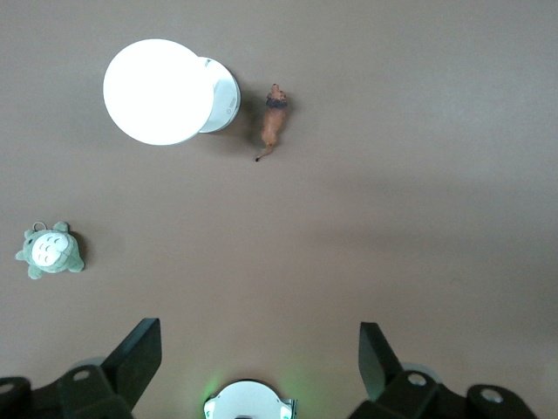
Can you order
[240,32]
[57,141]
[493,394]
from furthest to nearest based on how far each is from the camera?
1. [57,141]
2. [240,32]
3. [493,394]

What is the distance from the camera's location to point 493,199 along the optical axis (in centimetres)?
61.0

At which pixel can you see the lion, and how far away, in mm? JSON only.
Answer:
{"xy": [274, 120], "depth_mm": 527}

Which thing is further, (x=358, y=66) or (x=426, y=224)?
(x=426, y=224)

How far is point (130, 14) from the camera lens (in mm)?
543

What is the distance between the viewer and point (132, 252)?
636 millimetres

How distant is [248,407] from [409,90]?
67.0 cm

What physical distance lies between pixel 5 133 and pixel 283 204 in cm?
50.4

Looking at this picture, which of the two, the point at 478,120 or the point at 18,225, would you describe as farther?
the point at 18,225

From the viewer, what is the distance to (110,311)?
66.3cm

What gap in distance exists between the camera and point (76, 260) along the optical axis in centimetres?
61.8

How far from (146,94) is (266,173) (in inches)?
11.17

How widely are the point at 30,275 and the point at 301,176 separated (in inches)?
21.37

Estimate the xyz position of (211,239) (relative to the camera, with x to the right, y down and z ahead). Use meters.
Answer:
(-0.130, 0.049, 0.628)

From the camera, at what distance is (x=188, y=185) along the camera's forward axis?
60.7cm

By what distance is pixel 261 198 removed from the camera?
0.611 meters

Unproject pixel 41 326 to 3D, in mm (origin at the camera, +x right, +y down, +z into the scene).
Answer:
(-482, 226, 672)

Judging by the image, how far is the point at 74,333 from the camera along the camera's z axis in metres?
0.675
